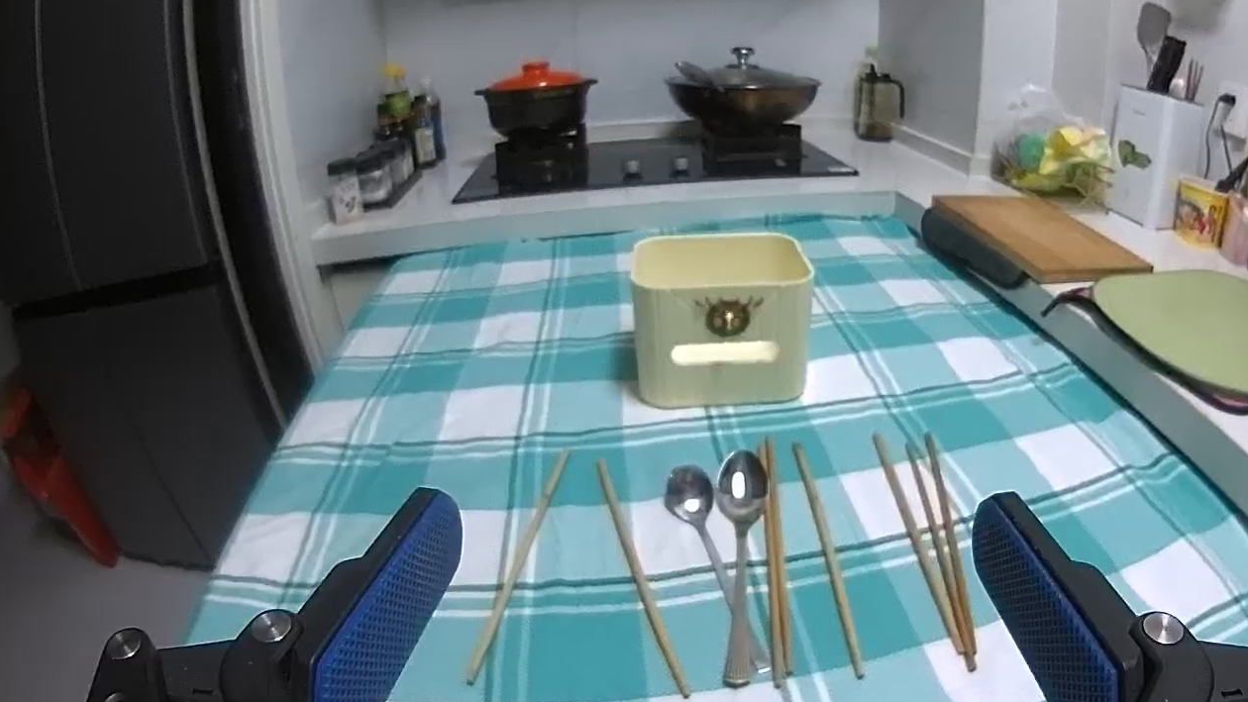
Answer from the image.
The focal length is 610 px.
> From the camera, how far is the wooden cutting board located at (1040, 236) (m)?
0.753 m.
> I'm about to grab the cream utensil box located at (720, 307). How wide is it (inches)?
6.0 in.
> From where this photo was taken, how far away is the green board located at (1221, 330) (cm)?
52.4 cm.
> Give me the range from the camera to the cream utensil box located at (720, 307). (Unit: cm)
51.6 cm.
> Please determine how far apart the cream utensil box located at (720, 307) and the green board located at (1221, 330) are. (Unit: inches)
22.9 in.
